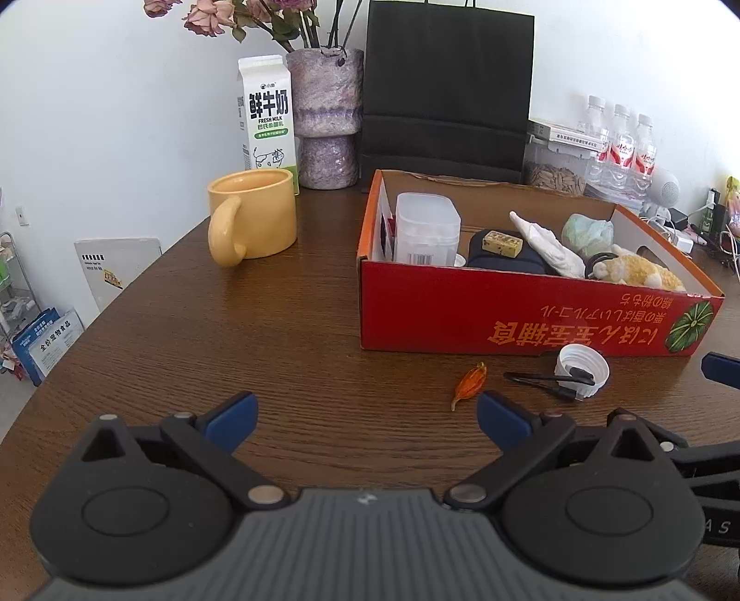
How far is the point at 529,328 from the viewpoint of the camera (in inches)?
8.43

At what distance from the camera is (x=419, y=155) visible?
494 mm

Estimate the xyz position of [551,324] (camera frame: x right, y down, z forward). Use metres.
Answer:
(0.124, 0.011, 0.210)

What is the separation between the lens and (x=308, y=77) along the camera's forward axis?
0.43 m

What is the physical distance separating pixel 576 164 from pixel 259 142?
1.621 feet

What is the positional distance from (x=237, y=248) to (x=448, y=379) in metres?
0.24

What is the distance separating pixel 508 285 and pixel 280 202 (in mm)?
241

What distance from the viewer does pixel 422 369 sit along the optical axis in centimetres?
22.5

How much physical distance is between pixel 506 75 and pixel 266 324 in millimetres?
474

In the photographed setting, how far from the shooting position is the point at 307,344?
24.4 centimetres

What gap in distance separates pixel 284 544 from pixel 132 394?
8.48 inches

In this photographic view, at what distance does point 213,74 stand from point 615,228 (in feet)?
2.49

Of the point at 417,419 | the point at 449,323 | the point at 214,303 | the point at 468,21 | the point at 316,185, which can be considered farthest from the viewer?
the point at 316,185

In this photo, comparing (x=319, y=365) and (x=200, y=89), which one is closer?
(x=319, y=365)

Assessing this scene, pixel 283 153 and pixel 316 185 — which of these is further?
pixel 316 185

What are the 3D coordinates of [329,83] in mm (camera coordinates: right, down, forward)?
(-58, -336, 433)

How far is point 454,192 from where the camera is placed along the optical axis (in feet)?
1.25

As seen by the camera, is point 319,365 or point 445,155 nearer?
point 319,365

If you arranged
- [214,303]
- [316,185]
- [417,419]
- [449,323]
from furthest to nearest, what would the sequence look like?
[316,185]
[214,303]
[449,323]
[417,419]

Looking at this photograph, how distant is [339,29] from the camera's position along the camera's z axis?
17.81 inches

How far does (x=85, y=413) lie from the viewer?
0.576ft

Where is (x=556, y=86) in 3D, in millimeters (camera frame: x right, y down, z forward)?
(344, -407, 464)

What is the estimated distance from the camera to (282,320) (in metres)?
0.27
